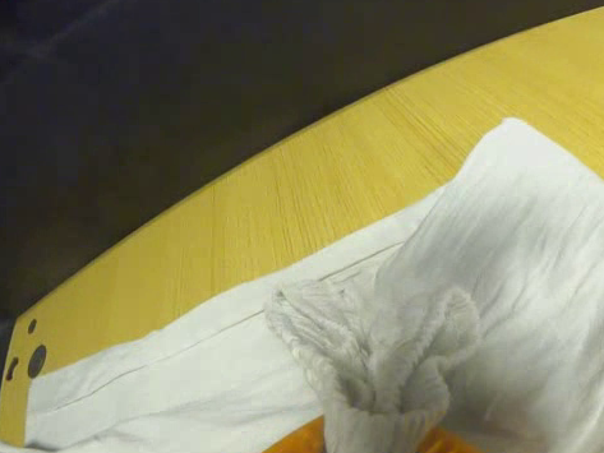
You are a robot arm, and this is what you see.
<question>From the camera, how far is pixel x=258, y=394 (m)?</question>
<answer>0.23 m.</answer>
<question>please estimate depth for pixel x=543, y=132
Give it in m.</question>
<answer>0.28 m.</answer>
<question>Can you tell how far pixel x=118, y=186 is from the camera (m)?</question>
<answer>0.40 m.</answer>
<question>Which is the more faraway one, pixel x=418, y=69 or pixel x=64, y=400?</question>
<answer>Pixel x=418, y=69.</answer>
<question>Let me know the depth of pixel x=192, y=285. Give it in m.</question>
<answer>0.35 m.</answer>
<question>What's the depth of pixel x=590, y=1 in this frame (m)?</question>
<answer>0.35 m.</answer>
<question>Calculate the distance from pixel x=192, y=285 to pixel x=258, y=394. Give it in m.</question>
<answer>0.15 m.</answer>
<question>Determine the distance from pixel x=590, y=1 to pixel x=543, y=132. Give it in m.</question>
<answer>0.30 m.</answer>
